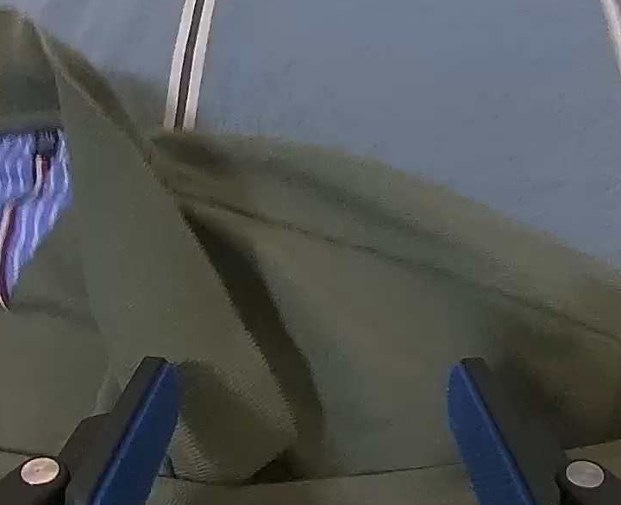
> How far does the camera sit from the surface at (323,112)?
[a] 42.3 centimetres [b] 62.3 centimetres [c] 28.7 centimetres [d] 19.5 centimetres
[d] 19.5 centimetres
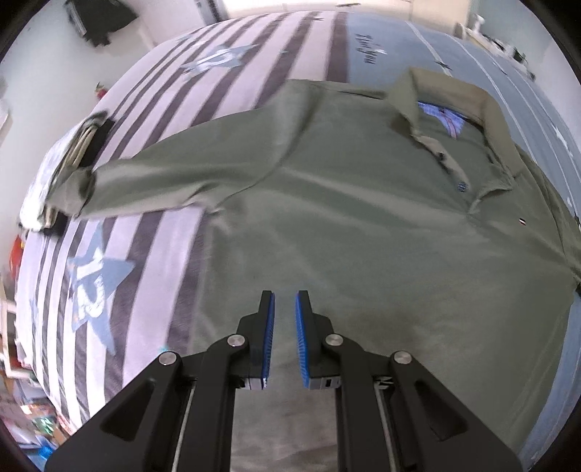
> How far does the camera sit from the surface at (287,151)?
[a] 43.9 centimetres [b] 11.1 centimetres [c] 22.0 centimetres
[c] 22.0 centimetres
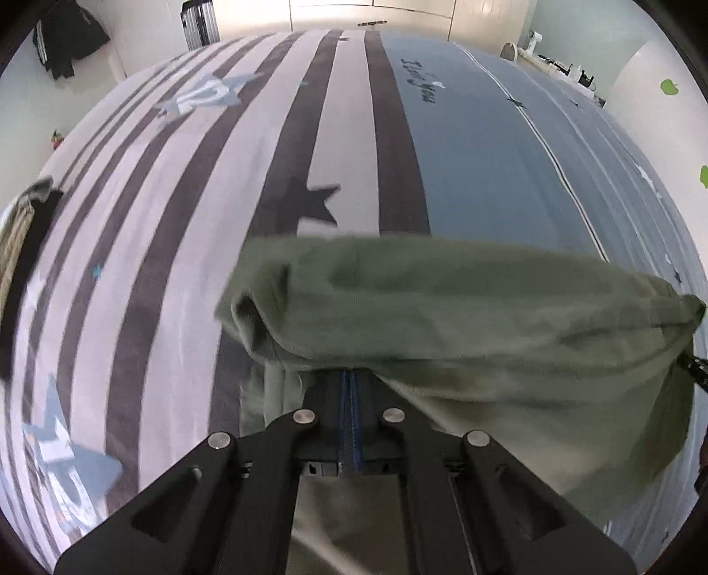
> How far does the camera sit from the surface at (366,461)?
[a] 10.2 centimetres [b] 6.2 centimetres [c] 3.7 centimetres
[b] 6.2 centimetres
